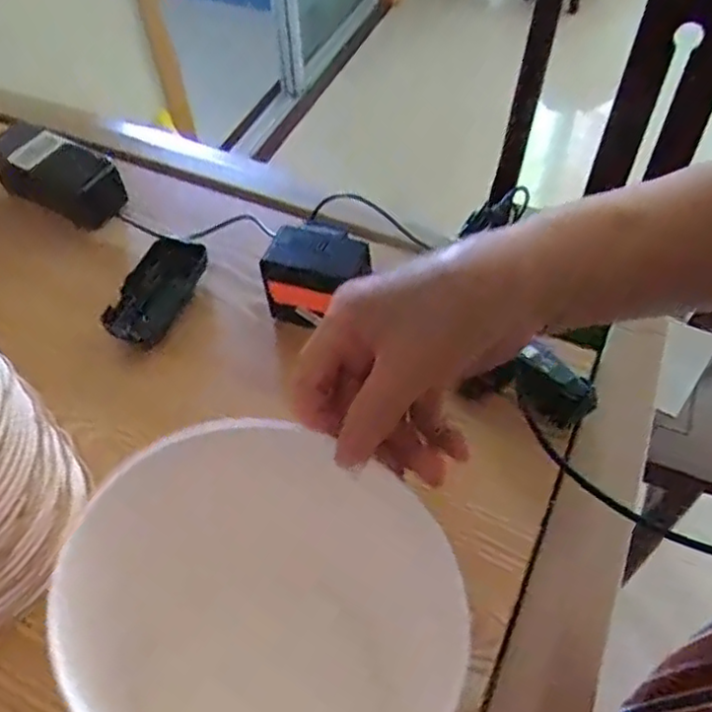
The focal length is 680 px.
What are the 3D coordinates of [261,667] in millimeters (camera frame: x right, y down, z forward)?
(-50, 167, 364)

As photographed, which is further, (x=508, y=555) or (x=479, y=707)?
(x=508, y=555)

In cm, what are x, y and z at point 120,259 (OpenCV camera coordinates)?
(-21.4, -8.7, 61.9)

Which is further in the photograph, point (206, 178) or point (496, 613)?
point (206, 178)

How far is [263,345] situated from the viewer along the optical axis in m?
0.546

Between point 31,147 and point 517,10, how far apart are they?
2.163 m

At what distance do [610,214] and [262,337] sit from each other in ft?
1.001

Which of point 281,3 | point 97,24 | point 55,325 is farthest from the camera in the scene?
point 281,3

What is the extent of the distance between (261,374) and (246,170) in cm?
29.1

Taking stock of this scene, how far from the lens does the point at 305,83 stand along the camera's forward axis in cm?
225.3

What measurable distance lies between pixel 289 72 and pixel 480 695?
215.5 cm

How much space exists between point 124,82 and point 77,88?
0.292 feet

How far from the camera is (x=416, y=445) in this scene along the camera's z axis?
32.1 centimetres

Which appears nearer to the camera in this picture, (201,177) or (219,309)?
(219,309)

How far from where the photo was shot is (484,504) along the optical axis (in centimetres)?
47.5

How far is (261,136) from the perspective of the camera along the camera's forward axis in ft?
8.092

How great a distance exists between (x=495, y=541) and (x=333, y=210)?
330 millimetres

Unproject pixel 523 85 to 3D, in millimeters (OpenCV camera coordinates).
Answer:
(278, -451, 1133)

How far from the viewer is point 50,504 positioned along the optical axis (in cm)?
41.8

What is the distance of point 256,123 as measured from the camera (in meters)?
2.433

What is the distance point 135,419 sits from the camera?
527 millimetres

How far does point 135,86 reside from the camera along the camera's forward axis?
135.3 cm

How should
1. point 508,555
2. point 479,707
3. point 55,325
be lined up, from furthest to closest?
point 55,325 > point 508,555 > point 479,707
